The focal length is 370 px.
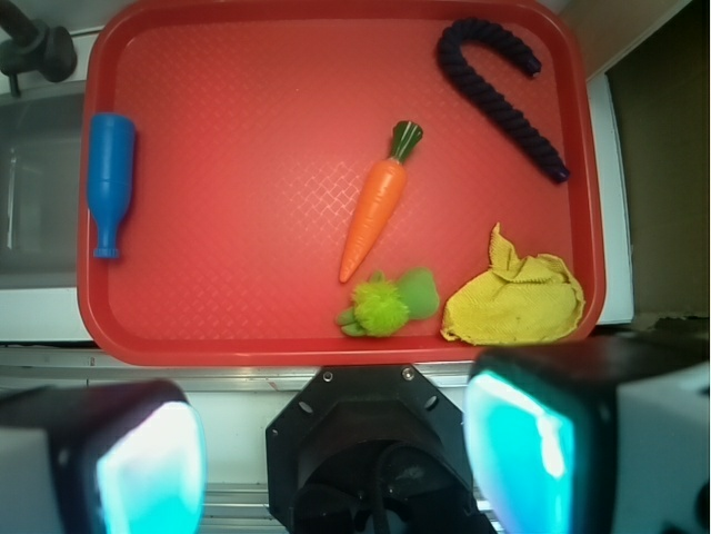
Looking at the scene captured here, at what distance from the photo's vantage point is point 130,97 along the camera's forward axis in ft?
0.968

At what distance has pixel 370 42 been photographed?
300 mm

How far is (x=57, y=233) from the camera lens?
0.947 ft

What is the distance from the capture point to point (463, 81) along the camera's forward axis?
28.8 cm

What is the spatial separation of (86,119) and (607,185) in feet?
1.457

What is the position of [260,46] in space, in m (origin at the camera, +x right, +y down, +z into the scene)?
(-0.065, -0.190, 0.299)

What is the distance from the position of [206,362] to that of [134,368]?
0.064 m

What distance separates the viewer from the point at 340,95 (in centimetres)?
29.7

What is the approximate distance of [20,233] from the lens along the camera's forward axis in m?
0.288

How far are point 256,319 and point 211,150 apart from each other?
0.141 m

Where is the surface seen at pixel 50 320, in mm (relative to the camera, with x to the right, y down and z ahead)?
(-235, 40, 285)

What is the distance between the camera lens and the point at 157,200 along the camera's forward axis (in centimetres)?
29.0

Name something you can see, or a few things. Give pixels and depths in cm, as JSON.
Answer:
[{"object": "carrot", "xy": [376, 207], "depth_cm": 27.0}, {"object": "green plush toy", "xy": [387, 306], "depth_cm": 25.7}, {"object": "tray", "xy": [221, 345], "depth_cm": 27.7}]

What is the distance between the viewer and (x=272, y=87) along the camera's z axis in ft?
0.973

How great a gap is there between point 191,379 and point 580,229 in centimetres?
33.1
